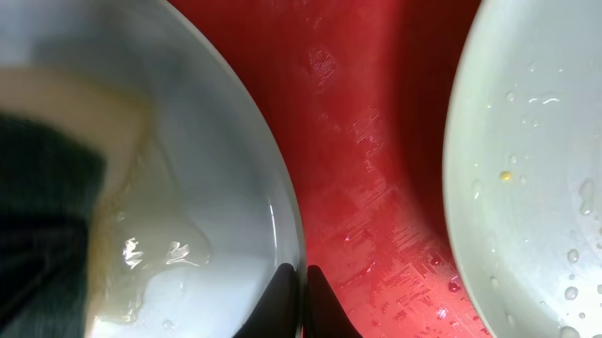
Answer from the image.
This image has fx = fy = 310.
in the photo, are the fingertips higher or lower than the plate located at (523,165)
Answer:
lower
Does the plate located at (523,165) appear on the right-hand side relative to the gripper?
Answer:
yes
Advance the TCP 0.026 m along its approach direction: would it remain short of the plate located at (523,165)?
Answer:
no
